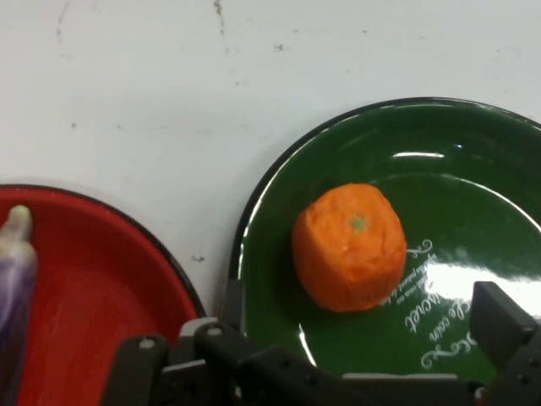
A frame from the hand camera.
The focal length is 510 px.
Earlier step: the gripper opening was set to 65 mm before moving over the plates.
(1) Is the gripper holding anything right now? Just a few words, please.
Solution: No, nothing in its grip
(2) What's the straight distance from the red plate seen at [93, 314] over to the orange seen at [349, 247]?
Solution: 0.144m
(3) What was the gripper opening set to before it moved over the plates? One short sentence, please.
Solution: The gripper opening was set to 65 mm.
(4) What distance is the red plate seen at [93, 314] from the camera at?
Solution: 0.280m
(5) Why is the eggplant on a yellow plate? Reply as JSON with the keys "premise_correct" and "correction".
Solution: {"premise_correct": false, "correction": "The plate with the eggplant is red, not yellow; the photo doesn't show why it was put there."}
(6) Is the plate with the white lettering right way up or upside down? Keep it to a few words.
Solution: Right way up
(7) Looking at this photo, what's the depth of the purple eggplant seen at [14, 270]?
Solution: 0.262m
